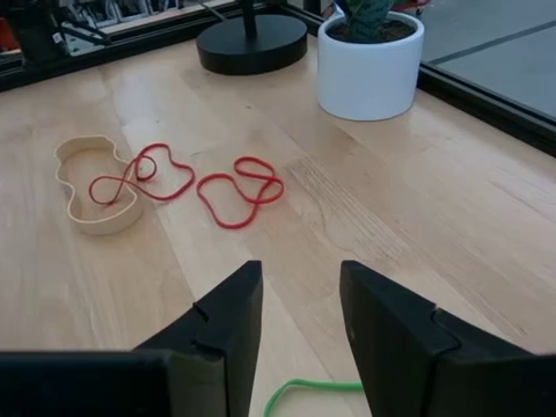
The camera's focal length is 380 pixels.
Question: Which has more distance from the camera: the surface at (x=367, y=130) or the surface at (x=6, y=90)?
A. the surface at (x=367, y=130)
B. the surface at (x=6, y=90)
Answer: B

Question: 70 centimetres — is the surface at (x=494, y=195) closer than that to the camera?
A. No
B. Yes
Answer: B

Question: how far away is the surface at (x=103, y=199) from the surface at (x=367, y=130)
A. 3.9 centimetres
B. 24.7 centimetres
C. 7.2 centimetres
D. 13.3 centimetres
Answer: B

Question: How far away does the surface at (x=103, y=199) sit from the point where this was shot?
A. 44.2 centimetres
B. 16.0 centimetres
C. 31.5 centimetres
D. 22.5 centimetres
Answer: C

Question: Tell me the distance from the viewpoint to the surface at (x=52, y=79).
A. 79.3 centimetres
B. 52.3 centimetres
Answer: B

